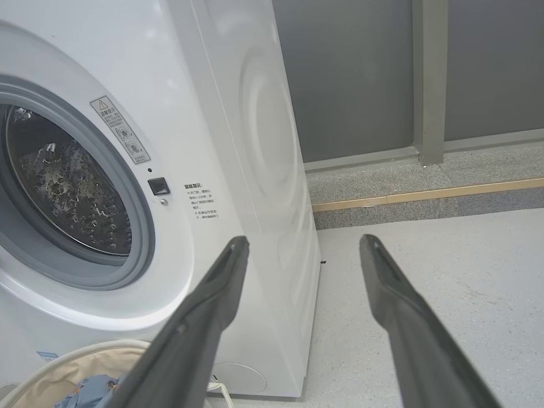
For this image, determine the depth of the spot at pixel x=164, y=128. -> That's 0.310 m.
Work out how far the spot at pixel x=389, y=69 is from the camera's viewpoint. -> It's roughly 1.030 m from the lens.
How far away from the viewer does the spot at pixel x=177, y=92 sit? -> Approximately 0.288 m.
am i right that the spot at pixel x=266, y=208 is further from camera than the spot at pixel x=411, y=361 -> Yes
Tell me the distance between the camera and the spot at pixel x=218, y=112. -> 0.324 m.
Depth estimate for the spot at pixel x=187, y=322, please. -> The spot at pixel x=187, y=322 sits about 0.075 m away.
